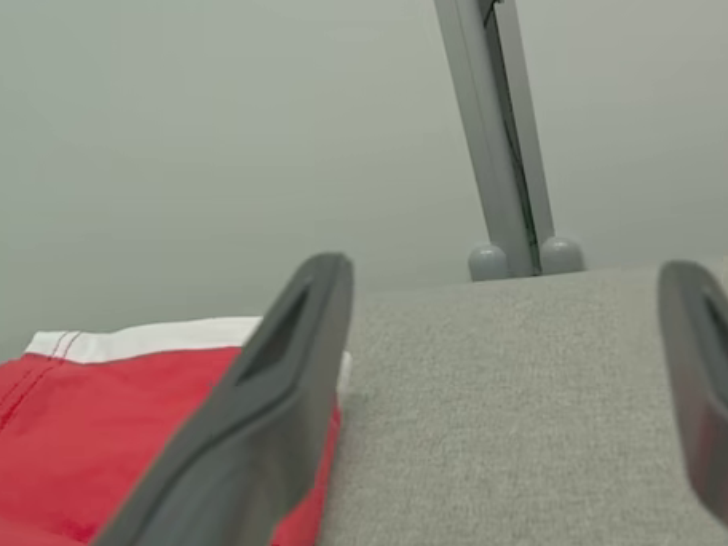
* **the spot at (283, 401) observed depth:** 3.4 in
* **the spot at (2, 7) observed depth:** 30.3 in
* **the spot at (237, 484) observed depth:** 3.1 in
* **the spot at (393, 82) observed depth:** 27.4 in
